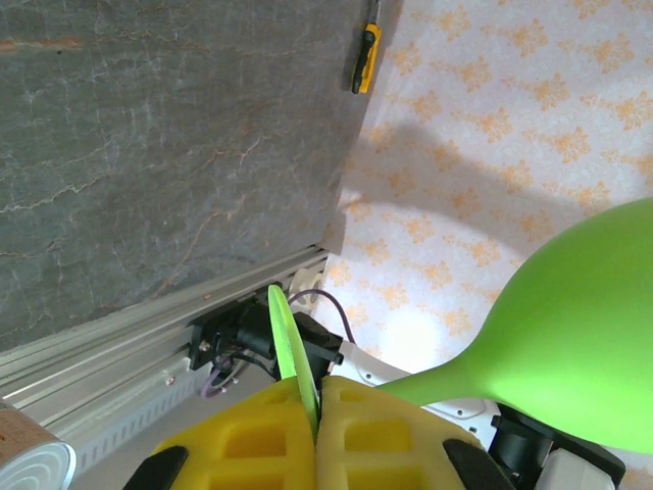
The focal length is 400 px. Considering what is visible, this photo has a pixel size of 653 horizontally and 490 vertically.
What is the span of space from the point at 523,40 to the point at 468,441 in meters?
0.766

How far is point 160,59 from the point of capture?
27.9cm

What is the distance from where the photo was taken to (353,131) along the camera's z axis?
27.63 inches

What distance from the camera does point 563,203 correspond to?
672 mm

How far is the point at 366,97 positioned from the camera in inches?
28.03

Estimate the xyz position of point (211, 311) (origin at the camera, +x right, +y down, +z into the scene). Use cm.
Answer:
(-13.0, 7.8, 47.5)

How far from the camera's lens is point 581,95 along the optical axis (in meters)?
0.639

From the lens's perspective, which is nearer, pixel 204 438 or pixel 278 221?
pixel 204 438

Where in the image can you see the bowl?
[571, 347]

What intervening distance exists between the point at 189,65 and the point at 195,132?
0.054 metres

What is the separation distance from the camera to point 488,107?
691 mm

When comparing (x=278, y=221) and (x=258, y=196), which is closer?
(x=258, y=196)

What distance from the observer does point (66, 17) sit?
21.4 centimetres

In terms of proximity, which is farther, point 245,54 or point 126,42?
point 245,54

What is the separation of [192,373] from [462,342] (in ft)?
1.705

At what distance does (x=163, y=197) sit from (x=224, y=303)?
203mm

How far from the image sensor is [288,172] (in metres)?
0.529

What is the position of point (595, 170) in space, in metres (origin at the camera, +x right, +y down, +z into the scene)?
(0.446, -0.122, 0.648)
